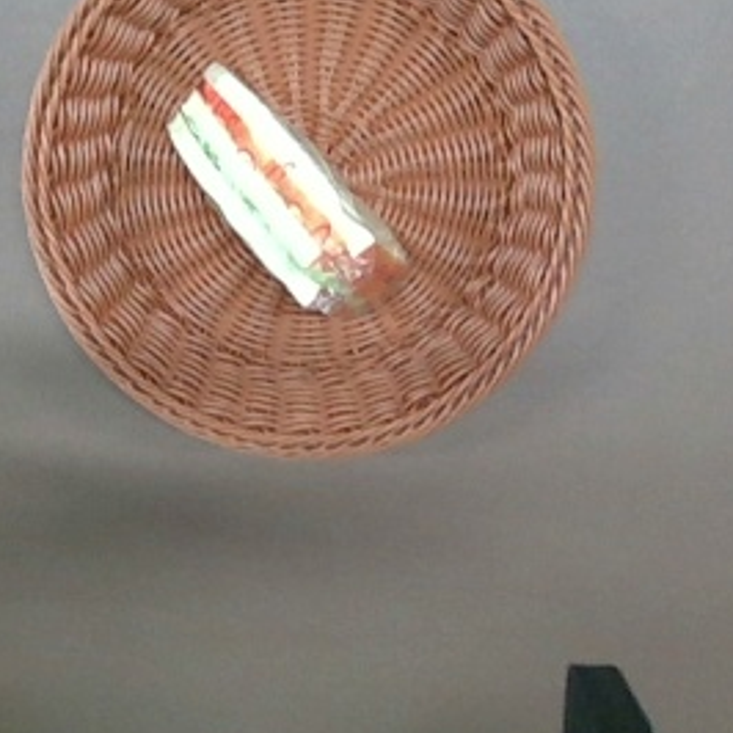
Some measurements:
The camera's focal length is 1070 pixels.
Would recording the width of the basket @ (442, 78) in place of the width of the sandwich underestimate or overestimate the true width of the sandwich?
overestimate
Which one would leave less free room on a small plate if set down on it, the basket @ (442, 78) or the sandwich?
the basket
